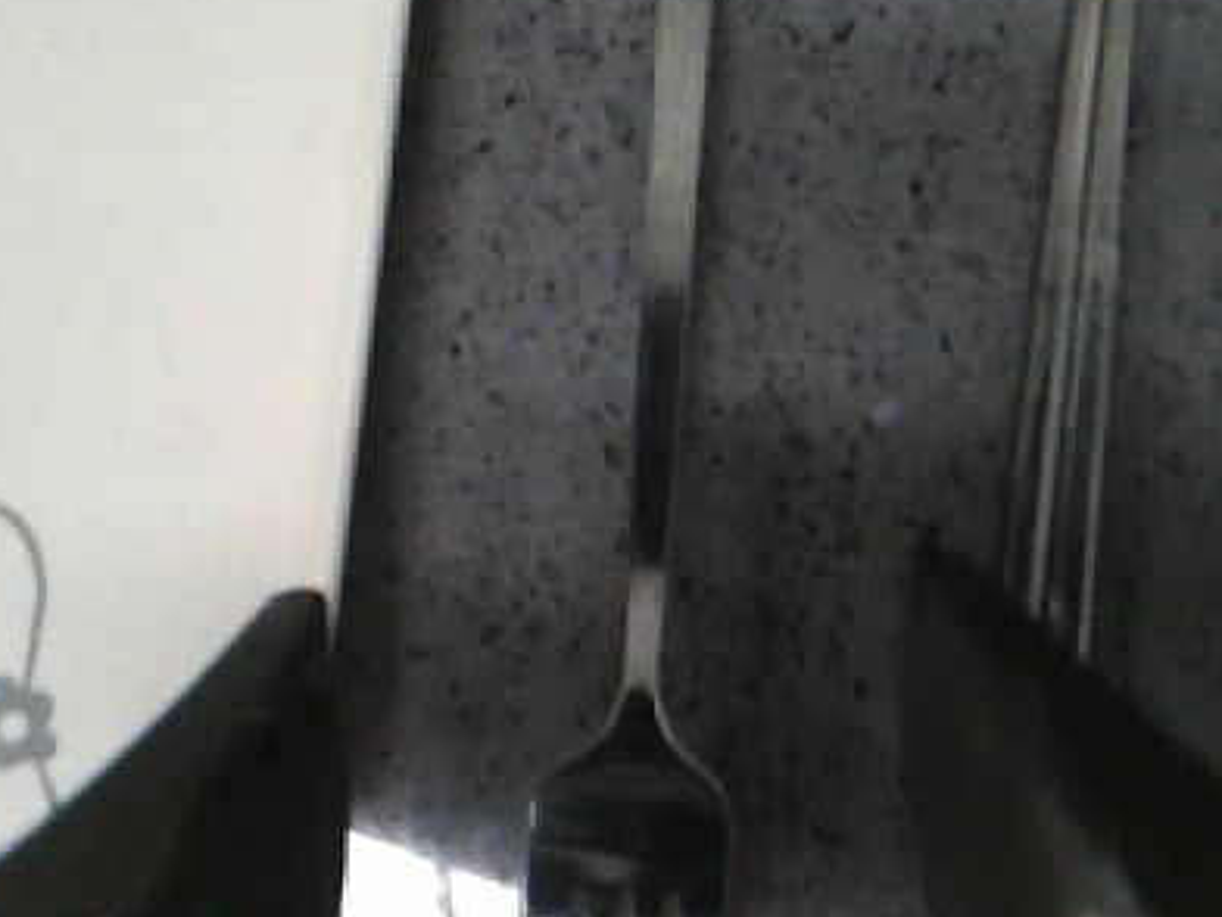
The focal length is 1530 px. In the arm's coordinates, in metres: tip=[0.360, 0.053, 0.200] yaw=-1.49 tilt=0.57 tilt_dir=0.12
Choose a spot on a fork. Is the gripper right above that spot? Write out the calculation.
Fork: pixel (628, 818)
Going straight down, the gripper lands at: (651, 650)
Error right in the picture ≈ -0.004 m
Error up in the picture ≈ -0.019 m
Picture right, in the arm's axes = (cos(yaw), sin(yaw)) = (cos(-1.49), sin(-1.49)) = (0.081, -0.997)
Picture up, in the arm's axes = (-sin(yaw), cos(yaw)) = (0.997, 0.081)
Move = error right · picture right + error up · picture up = -0.004 · (0.081, -0.997) + (-0.019) · (0.997, 0.081) = (-0.019, 0.002) m
Target = tip + move = (0.360, 0.053) + (-0.019, 0.002) = (0.341, 0.055) m
Distance to move = √((-0.019)² + 0.002²) = 0.019 m
Lined up (within 0.02 m)? 0.019 < 0.02, so yes
